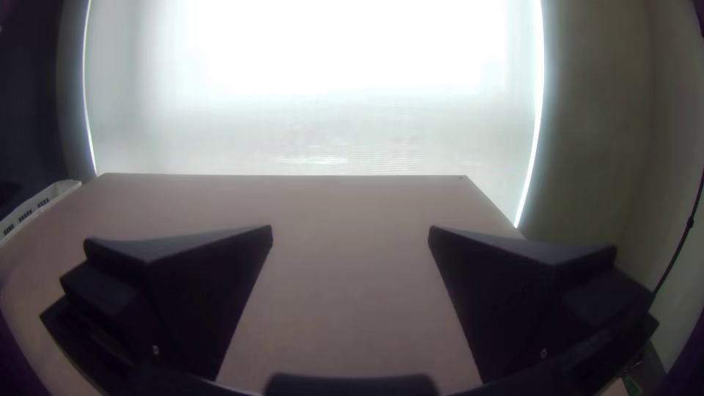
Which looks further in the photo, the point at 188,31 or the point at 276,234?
the point at 188,31

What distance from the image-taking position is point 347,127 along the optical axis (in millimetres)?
667

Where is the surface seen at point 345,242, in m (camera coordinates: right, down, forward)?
(-0.010, 0.102, 0.335)

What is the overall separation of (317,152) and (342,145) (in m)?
0.072

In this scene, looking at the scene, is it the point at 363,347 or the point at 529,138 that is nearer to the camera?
the point at 363,347

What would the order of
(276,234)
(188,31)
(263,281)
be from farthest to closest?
1. (188,31)
2. (276,234)
3. (263,281)

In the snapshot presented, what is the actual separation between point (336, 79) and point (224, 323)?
2.078 feet

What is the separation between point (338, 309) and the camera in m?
0.225

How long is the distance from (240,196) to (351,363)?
1.294 ft

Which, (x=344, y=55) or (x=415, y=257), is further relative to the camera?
(x=344, y=55)

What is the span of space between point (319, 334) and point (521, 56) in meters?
0.821

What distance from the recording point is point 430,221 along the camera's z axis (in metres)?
0.378

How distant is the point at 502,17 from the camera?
0.545 metres

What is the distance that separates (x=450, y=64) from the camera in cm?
60.4

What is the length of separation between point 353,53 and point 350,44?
0.026 m

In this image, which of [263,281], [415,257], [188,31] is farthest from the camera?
[188,31]

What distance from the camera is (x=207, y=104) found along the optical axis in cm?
65.6

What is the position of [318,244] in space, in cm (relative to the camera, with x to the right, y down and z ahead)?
(-4.6, 10.4, 33.1)

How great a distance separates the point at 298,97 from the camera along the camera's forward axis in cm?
64.7

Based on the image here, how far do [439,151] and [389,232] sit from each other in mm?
401

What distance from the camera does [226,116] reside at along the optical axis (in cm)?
66.6

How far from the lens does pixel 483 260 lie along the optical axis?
0.217ft

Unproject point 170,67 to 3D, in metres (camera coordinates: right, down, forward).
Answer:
(-0.597, -0.329, 0.619)
